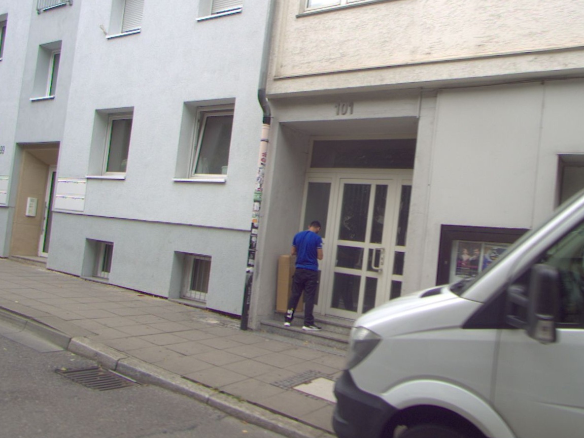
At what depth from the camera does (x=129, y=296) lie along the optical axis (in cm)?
953

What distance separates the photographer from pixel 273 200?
25.9 ft

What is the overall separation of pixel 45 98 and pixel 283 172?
754 centimetres

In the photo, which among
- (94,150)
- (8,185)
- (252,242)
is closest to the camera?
(252,242)

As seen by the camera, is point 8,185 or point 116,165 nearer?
point 116,165

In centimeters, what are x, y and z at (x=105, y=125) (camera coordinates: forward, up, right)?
(1164, 196, -401)

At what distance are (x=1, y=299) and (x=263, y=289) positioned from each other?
3.82 m

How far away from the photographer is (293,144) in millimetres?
8176

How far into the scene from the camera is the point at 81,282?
10738 millimetres

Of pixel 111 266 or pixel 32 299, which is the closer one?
pixel 32 299

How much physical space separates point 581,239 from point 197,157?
8358 mm

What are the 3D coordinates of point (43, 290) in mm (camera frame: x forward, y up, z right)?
(9235, -1198, -4244)

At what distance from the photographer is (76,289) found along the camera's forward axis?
9.83 meters

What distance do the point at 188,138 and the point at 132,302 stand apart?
3101 mm

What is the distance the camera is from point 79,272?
1127cm

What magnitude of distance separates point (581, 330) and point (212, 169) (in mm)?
8026

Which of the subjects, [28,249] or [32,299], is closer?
[32,299]

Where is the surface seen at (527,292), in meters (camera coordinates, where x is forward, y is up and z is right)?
(2.43, -0.36, 1.21)

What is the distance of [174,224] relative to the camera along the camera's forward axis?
31.4ft

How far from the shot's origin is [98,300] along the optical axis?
28.4 ft

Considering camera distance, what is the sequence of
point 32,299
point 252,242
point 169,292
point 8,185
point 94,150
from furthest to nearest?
point 8,185
point 94,150
point 169,292
point 32,299
point 252,242

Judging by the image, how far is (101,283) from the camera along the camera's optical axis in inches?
422

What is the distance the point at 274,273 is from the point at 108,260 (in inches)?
202
